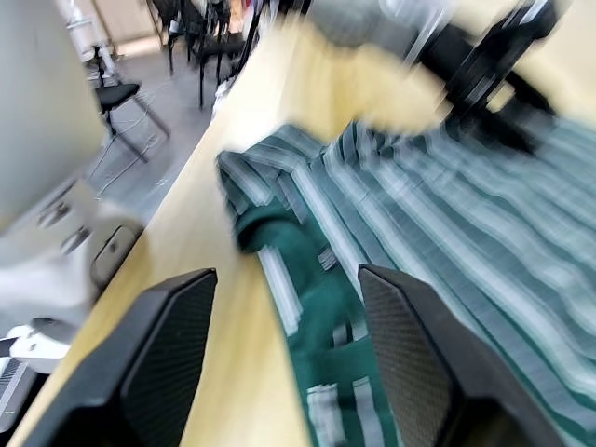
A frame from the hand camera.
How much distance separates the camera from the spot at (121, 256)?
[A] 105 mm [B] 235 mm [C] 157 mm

B

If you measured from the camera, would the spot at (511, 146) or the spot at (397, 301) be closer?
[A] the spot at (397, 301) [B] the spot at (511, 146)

A

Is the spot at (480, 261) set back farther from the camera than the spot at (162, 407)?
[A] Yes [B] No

A

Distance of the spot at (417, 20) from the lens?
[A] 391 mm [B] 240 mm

B

